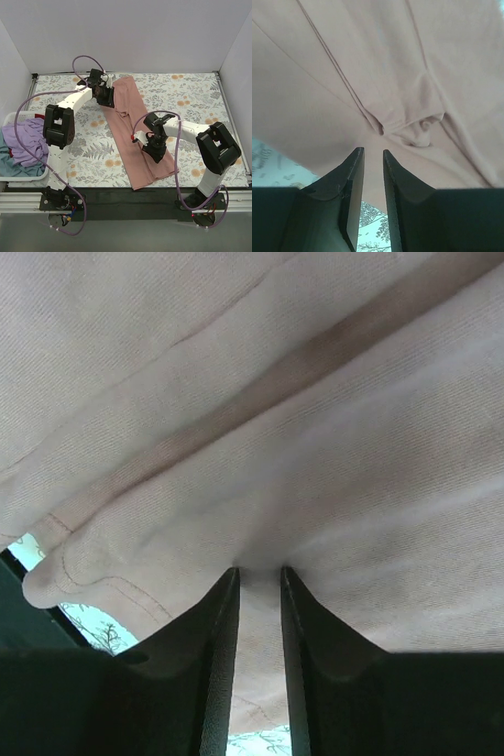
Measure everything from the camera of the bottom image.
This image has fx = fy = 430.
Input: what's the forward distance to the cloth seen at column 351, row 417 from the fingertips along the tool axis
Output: 1.1 centimetres.
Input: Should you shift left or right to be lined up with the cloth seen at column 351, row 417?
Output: Right.
